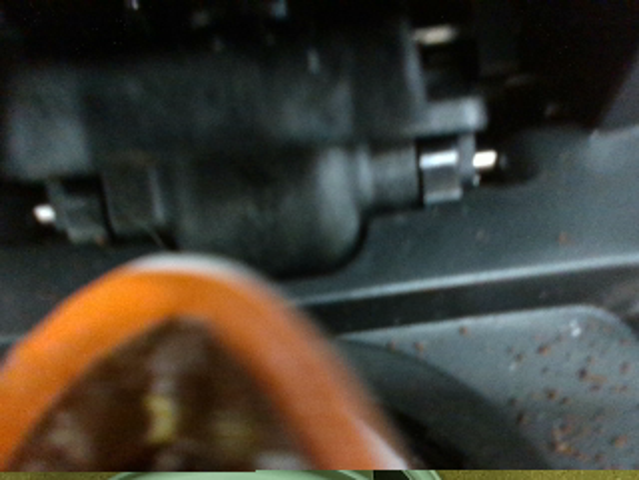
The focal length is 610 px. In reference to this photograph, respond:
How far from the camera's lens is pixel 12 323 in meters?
0.070

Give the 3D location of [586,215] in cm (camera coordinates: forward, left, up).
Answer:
(7.3, -3.0, 0.3)

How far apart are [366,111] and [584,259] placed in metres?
0.038

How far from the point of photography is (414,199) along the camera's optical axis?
75mm

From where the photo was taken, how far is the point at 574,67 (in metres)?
0.077

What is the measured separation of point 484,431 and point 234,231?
34 millimetres

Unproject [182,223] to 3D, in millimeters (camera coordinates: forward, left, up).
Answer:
(71, 17, 2)

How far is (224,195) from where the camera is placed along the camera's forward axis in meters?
0.068

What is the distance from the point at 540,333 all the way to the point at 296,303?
3.0 centimetres

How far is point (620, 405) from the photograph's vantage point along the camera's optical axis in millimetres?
71

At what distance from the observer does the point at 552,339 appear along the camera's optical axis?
0.245 ft

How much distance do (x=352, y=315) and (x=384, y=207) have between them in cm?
1.4

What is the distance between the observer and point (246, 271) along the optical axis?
0.230 feet

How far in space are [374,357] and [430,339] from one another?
11mm

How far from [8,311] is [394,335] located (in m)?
0.045

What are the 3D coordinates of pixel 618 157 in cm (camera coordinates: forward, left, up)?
(7.6, -3.5, 1.0)

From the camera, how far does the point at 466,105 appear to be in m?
0.068

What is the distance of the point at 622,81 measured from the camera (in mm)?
70
